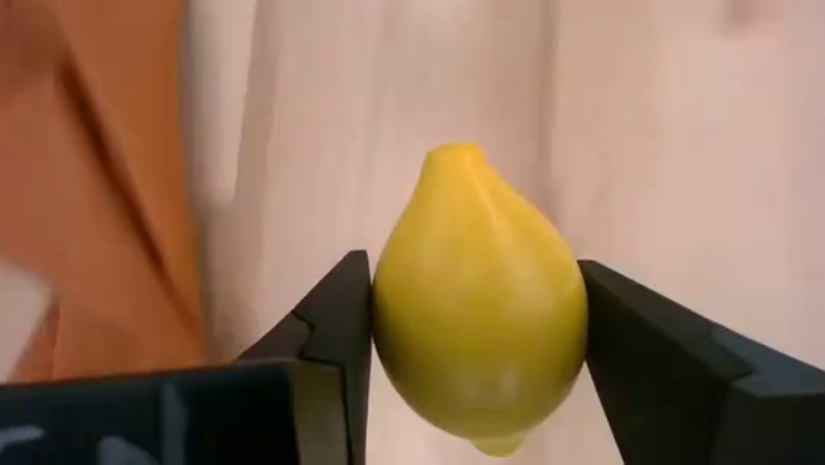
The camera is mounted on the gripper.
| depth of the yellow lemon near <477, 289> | 0.085 metres |
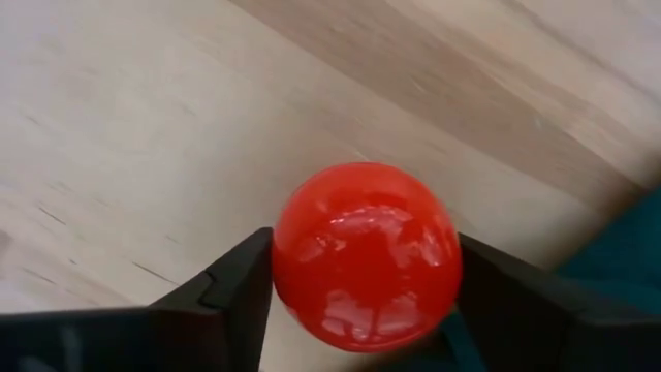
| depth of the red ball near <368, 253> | 0.081 metres |
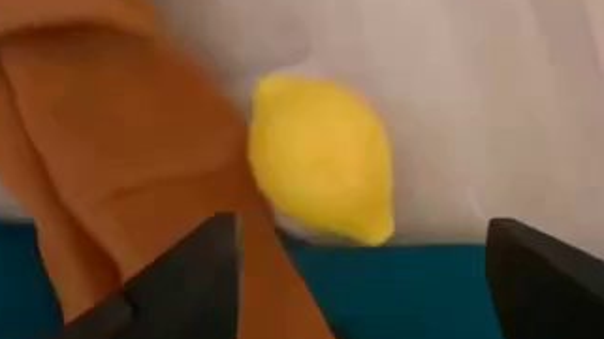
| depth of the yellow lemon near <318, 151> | 0.179 metres |
